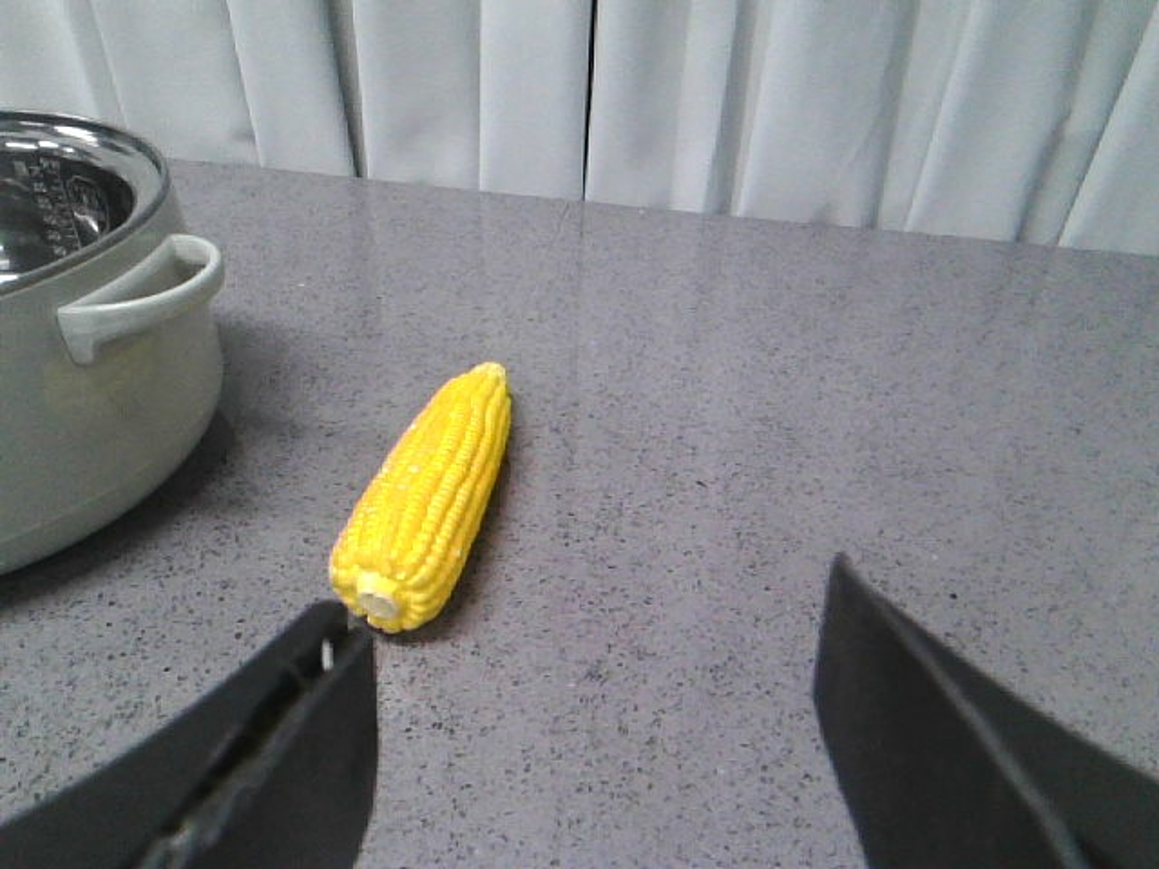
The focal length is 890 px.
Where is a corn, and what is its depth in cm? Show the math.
Pixel: (408, 534)
Edges: (380, 467), (480, 517)
Size in pixels = √((480 - 380)² + (517 - 467)²) = 112 px
Actual size ≈ 4.8 cm
Distance = focal length · actual size / size in pixels = 890 · 4.8 / 112 = 38.1 cm
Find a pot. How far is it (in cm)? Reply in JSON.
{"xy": [111, 352], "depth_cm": 35.5}
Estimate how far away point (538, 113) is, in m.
0.721
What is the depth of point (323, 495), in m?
0.437
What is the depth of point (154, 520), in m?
0.416
